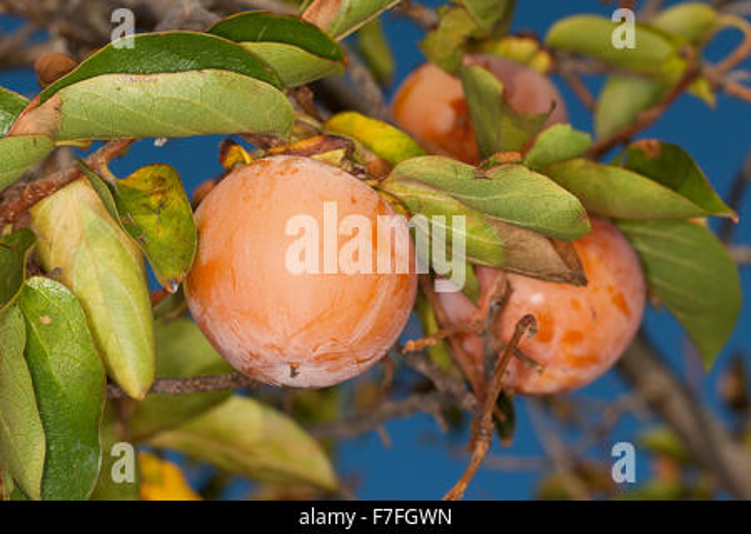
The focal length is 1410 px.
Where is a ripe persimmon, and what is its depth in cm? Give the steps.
Position in the image: (286, 289)
Edge pixels: (236, 169), (359, 372)
Size in pixels = sqrt((359 - 236)^2 + (372 - 169)^2) = 237 px
Real size: about 7.0 cm
Depth = focal length * real size / size in pixels = 1410 * 7.0 / 237 = 41.6 cm
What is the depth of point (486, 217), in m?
0.432
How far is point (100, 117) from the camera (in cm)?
39.2
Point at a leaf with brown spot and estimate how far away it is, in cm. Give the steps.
Position in the image: (154, 217)
Edge pixels: (82, 162), (187, 271)
Size in pixels = sqrt((187 - 82)^2 + (271 - 162)^2) = 151 px
Real size: about 4.4 cm
Depth = focal length * real size / size in pixels = 1410 * 4.4 / 151 = 41.1 cm
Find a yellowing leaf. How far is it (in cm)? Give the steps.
Position in the image: (162, 107)
Edge pixels: (15, 124), (289, 104)
Size in pixels = sqrt((289 - 15)^2 + (124 - 104)^2) = 275 px
Real size: about 7.7 cm
Depth = focal length * real size / size in pixels = 1410 * 7.7 / 275 = 39.5 cm
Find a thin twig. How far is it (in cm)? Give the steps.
Position in the image: (488, 411)
Edge pixels: (456, 499), (524, 316)
Size in pixels = sqrt((524 - 456)^2 + (499 - 316)^2) = 195 px
Real size: about 6.5 cm
Depth = focal length * real size / size in pixels = 1410 * 6.5 / 195 = 47.0 cm
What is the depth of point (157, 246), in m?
0.409
